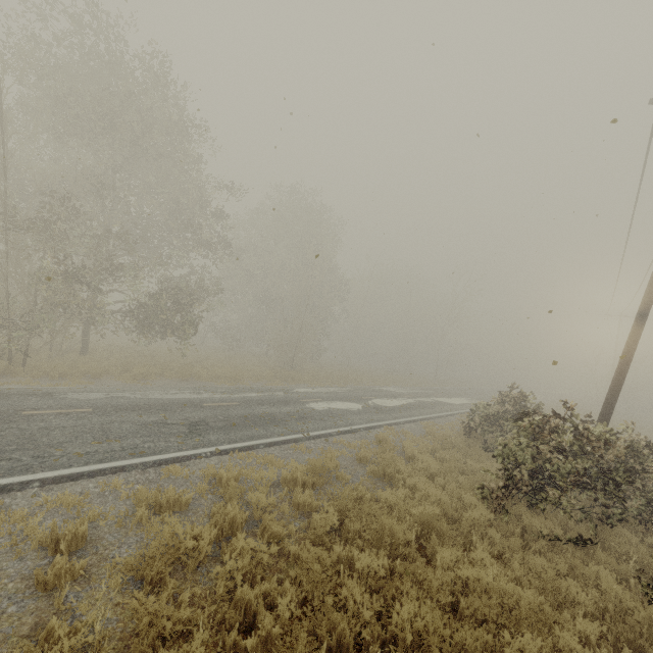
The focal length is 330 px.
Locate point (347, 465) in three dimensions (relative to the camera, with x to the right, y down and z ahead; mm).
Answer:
(598, 3979, 9328)

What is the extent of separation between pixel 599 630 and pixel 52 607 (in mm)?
7040

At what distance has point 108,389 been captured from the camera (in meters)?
12.4

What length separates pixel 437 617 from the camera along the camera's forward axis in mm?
3846

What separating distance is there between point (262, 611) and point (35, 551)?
3231 millimetres

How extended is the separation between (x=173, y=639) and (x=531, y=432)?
7.91 m

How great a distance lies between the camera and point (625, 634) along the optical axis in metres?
4.55

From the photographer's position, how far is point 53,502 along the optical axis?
553 cm

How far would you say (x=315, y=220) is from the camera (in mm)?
32719

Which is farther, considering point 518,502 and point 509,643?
point 518,502

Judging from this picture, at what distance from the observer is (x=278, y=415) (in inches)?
491

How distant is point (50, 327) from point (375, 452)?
1384 cm

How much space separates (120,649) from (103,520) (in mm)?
2270

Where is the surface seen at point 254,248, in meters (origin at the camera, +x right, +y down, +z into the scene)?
(-6.90, -7.49, 31.33)

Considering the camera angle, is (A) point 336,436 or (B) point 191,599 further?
(A) point 336,436

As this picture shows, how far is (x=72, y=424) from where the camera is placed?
27.1ft

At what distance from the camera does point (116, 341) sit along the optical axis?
26438 mm

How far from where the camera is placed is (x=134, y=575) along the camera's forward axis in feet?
14.2

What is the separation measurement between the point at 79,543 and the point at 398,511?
594 centimetres

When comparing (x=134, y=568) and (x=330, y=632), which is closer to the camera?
(x=330, y=632)

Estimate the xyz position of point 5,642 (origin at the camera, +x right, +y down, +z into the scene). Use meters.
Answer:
(-3.23, 3.18, 3.28)

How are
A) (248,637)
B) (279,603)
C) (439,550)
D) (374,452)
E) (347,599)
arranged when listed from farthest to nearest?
(374,452) → (439,550) → (347,599) → (279,603) → (248,637)

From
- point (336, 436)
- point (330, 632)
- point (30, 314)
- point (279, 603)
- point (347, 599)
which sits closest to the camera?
point (330, 632)
